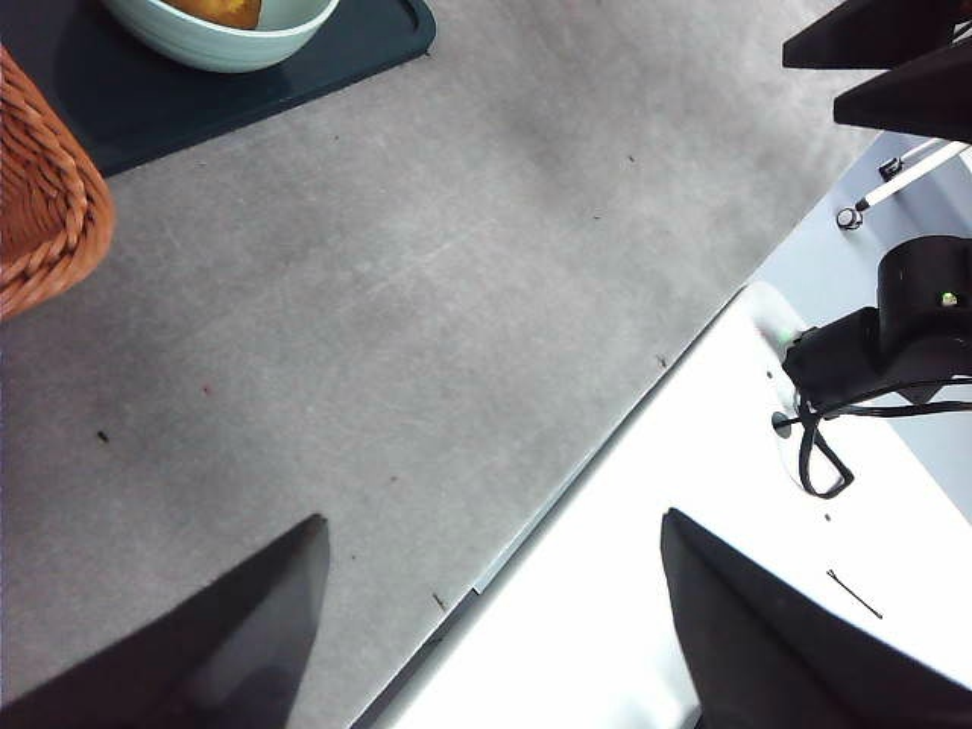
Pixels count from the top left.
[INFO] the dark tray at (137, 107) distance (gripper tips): 30.2 cm
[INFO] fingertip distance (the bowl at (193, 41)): 28.0 cm
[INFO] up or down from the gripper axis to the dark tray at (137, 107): up
